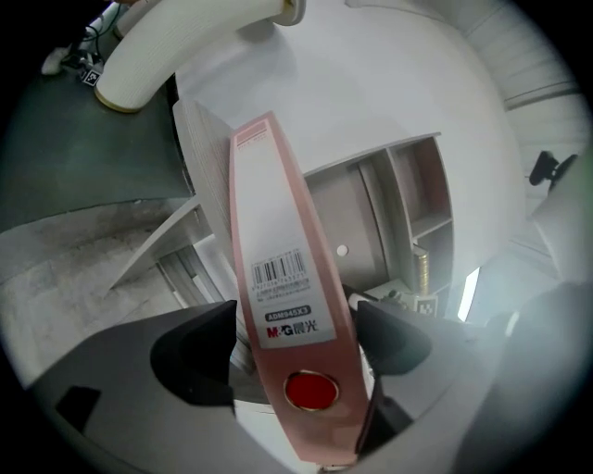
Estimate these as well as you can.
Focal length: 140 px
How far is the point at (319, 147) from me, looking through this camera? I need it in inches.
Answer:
Looks like 18.5 in.
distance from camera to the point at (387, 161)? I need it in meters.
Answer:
That's 0.352 m.
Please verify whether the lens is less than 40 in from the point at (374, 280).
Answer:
yes
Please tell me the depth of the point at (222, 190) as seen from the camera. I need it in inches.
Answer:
Close to 3.9 in.
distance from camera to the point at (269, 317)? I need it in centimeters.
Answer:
Maybe 7.1 cm.
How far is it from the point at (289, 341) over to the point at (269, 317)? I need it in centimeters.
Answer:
Somewhere around 1.7 cm.
